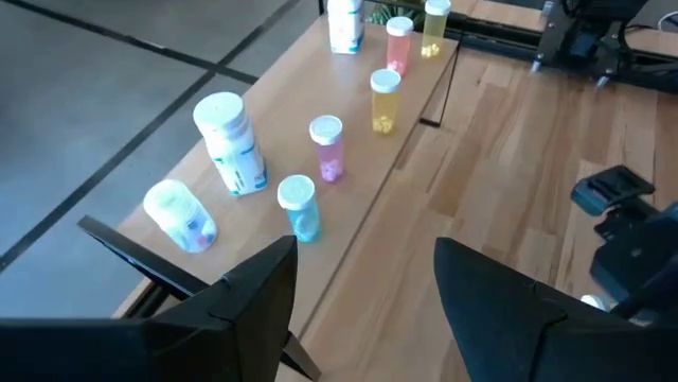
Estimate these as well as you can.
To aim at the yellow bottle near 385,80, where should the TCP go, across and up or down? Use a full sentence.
The horizontal and vertical correction to target the yellow bottle near 385,80 is 3 centimetres to the right and 5 centimetres up.
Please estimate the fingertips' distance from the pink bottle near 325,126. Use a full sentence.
The distance separating the pink bottle near 325,126 from the fingertips is 18 centimetres.
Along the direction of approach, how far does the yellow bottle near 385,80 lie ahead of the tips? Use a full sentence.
The remaining forward travel before the fingers are even with the yellow bottle near 385,80 is 23 centimetres.
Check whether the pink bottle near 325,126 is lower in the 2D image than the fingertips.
No.
